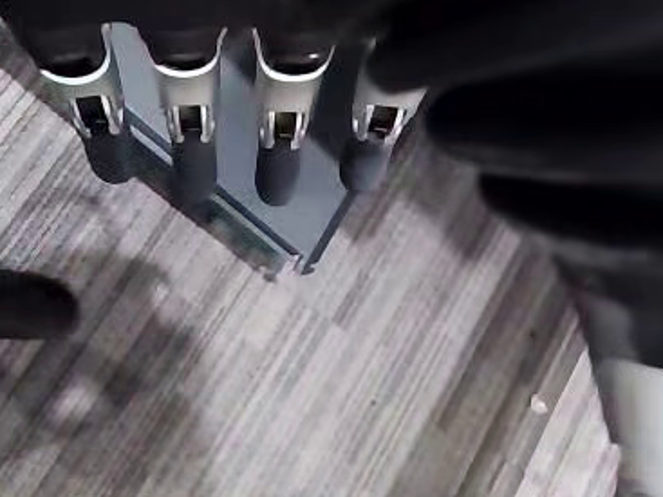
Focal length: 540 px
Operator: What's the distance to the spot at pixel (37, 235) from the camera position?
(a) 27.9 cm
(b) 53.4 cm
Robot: (b) 53.4 cm
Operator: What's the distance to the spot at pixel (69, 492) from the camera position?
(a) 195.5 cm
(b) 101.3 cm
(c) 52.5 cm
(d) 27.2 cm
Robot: (c) 52.5 cm
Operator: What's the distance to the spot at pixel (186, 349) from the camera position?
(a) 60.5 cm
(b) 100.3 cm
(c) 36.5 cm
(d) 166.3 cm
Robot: (a) 60.5 cm
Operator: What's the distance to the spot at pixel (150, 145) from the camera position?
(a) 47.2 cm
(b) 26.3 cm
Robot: (a) 47.2 cm
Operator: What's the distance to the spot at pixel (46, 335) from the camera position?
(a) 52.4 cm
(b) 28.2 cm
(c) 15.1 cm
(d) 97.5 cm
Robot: (a) 52.4 cm
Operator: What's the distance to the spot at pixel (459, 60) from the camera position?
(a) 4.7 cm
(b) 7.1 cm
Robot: (b) 7.1 cm
